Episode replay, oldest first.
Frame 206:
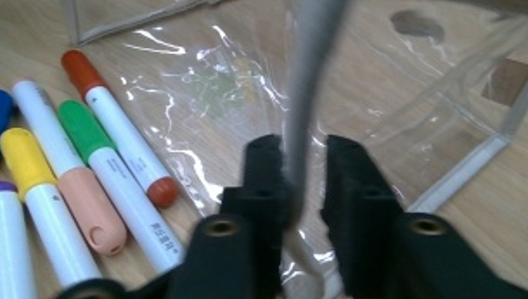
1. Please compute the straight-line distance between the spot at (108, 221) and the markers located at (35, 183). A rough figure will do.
4cm
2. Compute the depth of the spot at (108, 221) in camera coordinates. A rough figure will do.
17cm
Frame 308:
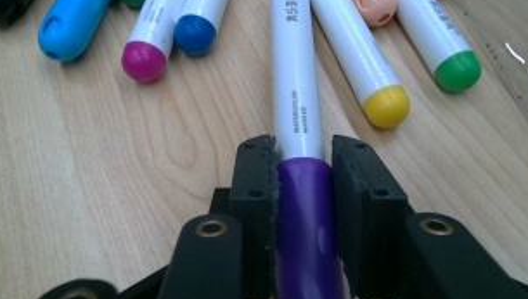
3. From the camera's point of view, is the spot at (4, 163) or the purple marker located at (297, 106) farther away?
the spot at (4, 163)
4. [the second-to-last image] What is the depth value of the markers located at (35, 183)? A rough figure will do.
18cm
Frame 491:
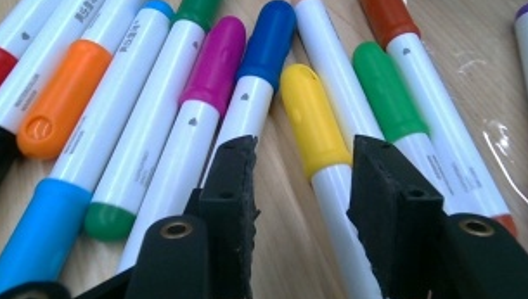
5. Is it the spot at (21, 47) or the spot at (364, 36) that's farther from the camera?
the spot at (364, 36)
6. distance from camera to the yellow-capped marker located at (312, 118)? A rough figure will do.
13cm
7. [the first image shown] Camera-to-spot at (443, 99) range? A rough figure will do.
27cm
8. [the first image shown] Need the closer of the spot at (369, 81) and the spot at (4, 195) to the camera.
the spot at (4, 195)
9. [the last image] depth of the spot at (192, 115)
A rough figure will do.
13cm
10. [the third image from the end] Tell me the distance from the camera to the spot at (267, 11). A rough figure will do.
33cm
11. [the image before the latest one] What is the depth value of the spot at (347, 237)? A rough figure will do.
8cm
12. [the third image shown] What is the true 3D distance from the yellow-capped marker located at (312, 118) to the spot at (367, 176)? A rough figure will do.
5cm
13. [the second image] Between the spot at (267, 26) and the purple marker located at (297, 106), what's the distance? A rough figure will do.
7cm
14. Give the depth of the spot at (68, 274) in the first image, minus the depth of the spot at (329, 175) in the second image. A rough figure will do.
7cm
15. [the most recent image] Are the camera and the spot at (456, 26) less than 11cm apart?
no
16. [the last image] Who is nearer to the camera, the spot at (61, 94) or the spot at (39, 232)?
the spot at (39, 232)
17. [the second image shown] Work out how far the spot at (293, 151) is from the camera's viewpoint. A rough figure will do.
9cm
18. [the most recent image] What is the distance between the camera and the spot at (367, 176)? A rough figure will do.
8cm
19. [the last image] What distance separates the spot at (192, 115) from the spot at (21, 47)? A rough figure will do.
8cm
